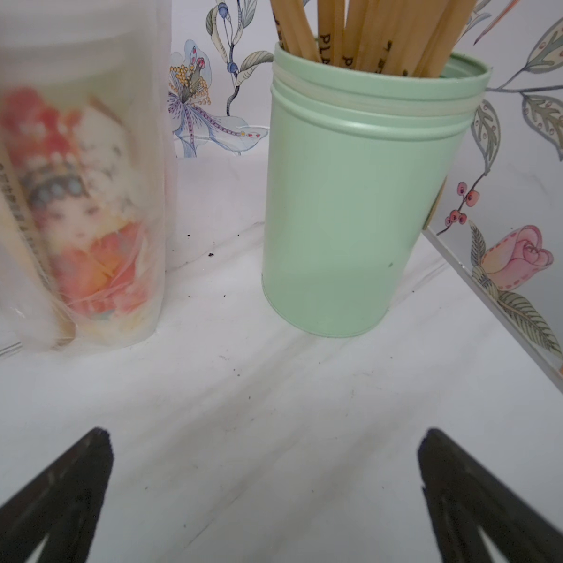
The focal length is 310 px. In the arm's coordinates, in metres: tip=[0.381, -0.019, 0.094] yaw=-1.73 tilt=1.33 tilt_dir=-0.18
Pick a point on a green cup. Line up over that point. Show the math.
Green cup: pixel (354, 195)
Spot straight below the gripper: (254, 527)
Gap right in the picture ≈ 0.045 m
Gap up in the picture ≈ 0.110 m
Picture right, in the arm's axes = (cos(yaw), sin(yaw)) = (cos(-1.73), sin(-1.73)) = (-0.159, -0.987)
Picture up, in the arm's axes = (-sin(yaw), cos(yaw)) = (0.987, -0.159)
Move = gap right × picture right + gap up × picture up = 0.045 × (-0.159, -0.987) + 0.110 × (0.987, -0.159) = (0.101, -0.062) m
New position = tip + move = (0.381, -0.019) + (0.101, -0.062) = (0.482, -0.081) m
Length of the move = √(0.101² + (-0.062)²) = 0.119 m
Lined up to begin with (within 0.02 m)? 0.119 ≥ 0.02, so no
